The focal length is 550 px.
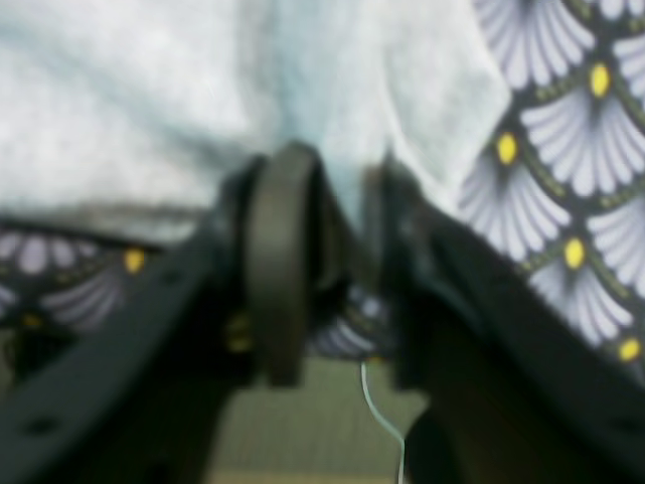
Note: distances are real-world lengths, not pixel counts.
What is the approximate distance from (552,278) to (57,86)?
4.31 inches

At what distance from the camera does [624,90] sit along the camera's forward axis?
0.382ft

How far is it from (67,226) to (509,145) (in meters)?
0.091

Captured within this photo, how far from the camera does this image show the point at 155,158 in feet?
0.356

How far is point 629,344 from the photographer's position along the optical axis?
12.7 centimetres

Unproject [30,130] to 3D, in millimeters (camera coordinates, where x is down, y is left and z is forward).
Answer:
(-21, 55, 104)

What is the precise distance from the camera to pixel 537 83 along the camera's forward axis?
115 millimetres

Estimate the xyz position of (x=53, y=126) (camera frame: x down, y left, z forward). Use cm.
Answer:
(-2.2, 5.1, 10.5)

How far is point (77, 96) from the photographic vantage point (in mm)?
106

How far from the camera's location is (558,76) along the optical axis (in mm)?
115

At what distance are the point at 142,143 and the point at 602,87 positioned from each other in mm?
96

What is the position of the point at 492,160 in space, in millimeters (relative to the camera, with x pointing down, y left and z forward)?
(-17, -36, 116)

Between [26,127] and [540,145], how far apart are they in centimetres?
10.3

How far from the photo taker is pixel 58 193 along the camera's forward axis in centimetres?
10.5

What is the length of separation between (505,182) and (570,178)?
1.5cm

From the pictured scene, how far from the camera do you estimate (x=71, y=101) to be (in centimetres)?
10.6

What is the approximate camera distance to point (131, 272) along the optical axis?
109mm
